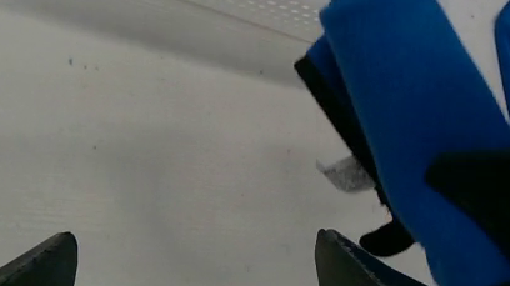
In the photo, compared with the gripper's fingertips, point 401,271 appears lower.
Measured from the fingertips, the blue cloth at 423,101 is 113mm away.
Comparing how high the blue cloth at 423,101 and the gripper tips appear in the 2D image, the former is higher.
